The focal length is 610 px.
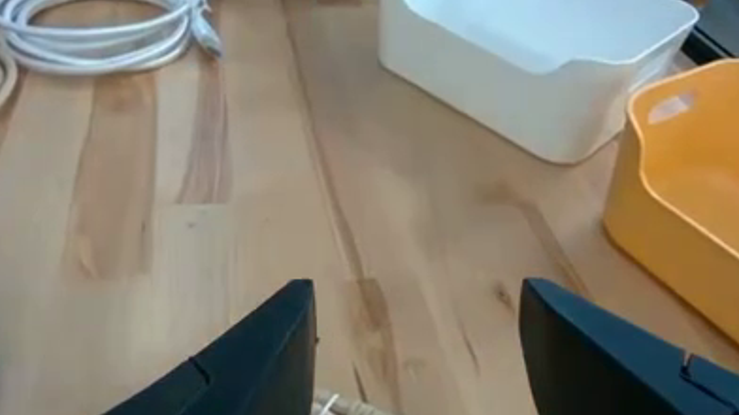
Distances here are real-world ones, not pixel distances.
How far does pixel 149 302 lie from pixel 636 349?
248 mm

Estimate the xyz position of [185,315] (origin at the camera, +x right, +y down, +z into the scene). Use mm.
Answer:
(-84, 50, 282)

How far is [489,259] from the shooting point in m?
0.330

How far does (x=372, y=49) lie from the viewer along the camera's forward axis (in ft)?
1.602

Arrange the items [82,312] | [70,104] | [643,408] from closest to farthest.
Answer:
[643,408] < [82,312] < [70,104]

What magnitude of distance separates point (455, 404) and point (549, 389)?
0.171 metres

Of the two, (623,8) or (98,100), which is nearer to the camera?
(98,100)

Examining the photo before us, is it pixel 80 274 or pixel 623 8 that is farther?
pixel 623 8

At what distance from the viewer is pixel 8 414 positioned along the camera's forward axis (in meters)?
0.239

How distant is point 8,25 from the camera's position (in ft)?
1.363

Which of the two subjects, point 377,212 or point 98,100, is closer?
point 377,212

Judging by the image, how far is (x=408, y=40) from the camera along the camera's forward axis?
0.435 m

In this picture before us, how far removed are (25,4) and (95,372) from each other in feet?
1.080

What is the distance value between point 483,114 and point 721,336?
195mm

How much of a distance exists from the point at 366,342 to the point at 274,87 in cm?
22.0

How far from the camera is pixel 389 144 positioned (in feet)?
1.304

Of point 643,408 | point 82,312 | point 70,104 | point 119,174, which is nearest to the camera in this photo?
point 643,408

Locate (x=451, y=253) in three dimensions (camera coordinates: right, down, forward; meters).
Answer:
(0.044, 0.025, 0.330)

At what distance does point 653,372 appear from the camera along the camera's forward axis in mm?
73

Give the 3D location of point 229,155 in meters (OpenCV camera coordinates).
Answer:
(-0.085, -0.031, 0.372)

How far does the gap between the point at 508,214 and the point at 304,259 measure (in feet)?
0.407

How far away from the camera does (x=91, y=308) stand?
280 millimetres

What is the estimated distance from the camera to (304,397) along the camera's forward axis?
91 millimetres
